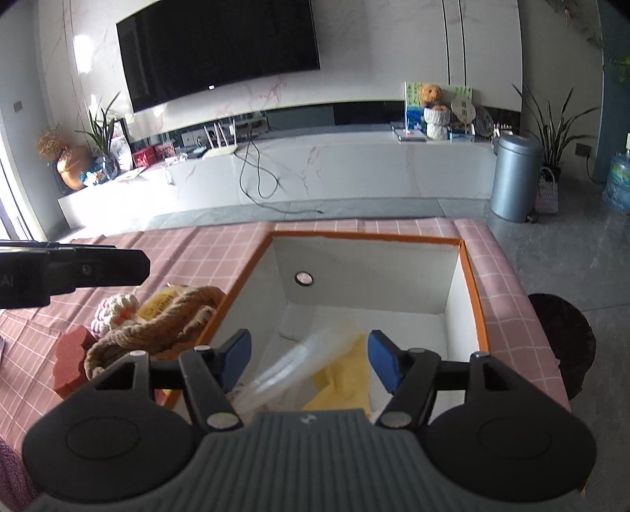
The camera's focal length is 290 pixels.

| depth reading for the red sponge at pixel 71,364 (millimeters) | 288 |
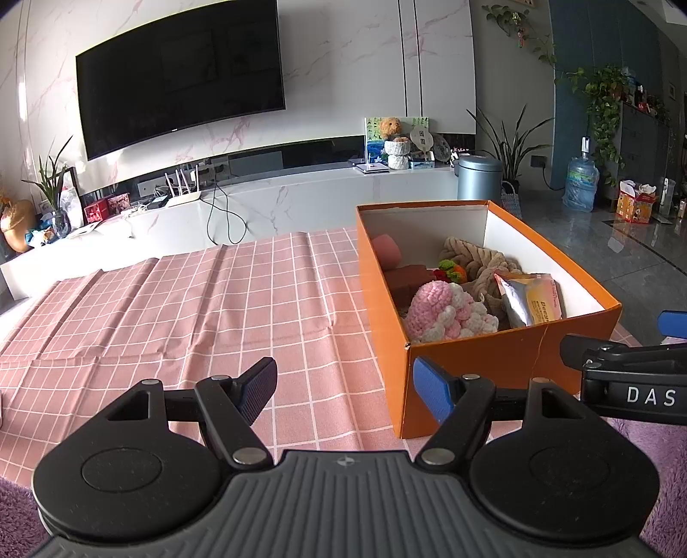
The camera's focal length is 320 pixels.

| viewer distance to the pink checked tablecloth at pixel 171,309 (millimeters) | 457 |
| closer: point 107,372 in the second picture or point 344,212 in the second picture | point 107,372 in the second picture |
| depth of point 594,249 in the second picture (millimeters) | 1388 |
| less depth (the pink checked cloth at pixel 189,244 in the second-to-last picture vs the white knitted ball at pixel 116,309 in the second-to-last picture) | white knitted ball |
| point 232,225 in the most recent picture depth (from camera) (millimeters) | 1545 |
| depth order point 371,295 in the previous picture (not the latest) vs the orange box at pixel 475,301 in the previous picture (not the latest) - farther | point 371,295 in the previous picture (not the latest) |
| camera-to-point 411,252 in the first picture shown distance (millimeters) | 294 |
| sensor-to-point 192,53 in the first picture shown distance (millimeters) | 1209 |
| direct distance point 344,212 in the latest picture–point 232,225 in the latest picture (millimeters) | 582 |
